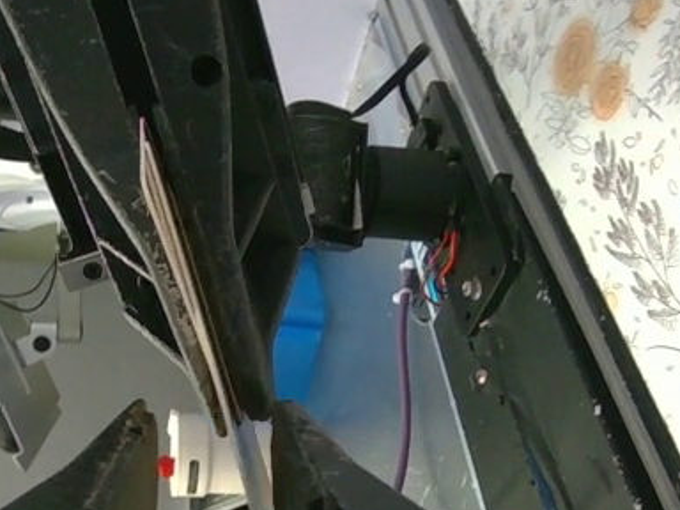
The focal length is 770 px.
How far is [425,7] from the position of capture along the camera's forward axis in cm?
63.9

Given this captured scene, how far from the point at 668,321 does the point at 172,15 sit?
0.251 metres

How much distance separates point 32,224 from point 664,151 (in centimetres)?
40.1

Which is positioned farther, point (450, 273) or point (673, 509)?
point (450, 273)

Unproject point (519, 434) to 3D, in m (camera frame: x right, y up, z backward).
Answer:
(0.097, -0.100, -0.436)

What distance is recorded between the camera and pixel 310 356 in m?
0.863

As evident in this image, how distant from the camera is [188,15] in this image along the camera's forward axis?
0.591ft

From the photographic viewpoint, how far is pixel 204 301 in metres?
0.166

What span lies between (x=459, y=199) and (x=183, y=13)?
0.361 m

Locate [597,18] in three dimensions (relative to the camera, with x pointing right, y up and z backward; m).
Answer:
(0.125, 0.117, -0.415)

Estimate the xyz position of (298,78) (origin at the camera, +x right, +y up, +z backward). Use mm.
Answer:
(-47, 185, -827)

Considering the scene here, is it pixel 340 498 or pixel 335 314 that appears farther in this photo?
pixel 335 314

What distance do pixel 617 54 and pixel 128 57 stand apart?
282mm

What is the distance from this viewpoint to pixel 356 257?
76.5 centimetres

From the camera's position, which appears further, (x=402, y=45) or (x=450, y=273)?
(x=402, y=45)

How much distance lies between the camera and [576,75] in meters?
0.428

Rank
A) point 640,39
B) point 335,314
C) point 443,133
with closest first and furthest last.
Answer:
point 640,39 < point 443,133 < point 335,314

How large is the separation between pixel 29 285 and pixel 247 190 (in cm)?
79.2

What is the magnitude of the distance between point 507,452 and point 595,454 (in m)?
0.077

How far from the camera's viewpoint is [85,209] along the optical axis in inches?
8.11

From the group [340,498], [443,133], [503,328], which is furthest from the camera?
[443,133]

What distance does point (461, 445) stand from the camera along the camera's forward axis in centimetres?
50.3

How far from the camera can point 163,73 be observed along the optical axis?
0.587 ft
